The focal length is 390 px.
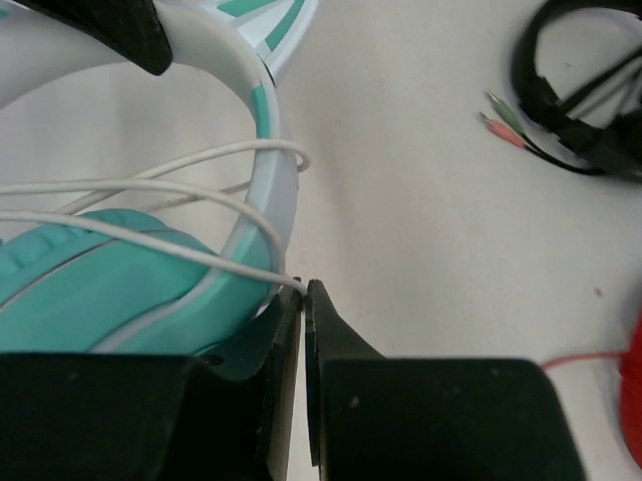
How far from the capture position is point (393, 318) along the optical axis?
299mm

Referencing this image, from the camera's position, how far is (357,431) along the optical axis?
0.031m

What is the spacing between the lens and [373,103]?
0.329 meters

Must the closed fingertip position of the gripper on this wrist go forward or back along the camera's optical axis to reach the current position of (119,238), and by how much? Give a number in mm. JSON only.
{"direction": "back", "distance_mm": 50}

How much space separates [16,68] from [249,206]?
140 mm

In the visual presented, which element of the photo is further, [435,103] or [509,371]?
[435,103]

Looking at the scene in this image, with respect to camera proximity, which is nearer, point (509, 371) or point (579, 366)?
point (509, 371)

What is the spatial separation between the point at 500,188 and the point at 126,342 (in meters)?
0.314

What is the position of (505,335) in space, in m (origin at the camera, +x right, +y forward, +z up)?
(0.144, 0.307, -0.070)

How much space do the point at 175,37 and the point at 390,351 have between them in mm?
241

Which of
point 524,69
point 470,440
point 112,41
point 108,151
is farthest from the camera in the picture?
point 524,69

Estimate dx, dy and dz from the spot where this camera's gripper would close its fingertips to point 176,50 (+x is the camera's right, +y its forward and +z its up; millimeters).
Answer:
(-53, 9, 96)

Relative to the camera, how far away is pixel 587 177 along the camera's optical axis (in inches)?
13.36

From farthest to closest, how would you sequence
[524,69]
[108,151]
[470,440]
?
1. [524,69]
2. [108,151]
3. [470,440]

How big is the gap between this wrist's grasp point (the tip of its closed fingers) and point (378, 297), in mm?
161

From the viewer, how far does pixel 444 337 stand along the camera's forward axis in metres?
0.301

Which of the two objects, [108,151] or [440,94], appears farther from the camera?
[440,94]

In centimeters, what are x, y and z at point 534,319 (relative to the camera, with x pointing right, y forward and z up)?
(17.0, 31.2, -5.8)

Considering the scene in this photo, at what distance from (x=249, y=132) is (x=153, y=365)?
0.982 feet

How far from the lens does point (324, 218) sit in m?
0.307

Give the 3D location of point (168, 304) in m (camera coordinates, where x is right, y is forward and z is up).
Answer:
(-0.039, 0.099, -0.015)

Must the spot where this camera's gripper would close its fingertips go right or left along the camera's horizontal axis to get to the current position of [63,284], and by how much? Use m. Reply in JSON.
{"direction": "left", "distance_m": 0.055}

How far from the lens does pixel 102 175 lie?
0.294 metres

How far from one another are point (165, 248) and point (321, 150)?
9.21 inches

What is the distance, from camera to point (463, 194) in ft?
1.062

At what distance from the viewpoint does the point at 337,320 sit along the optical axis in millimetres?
104

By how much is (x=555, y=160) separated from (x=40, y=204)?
0.414 meters
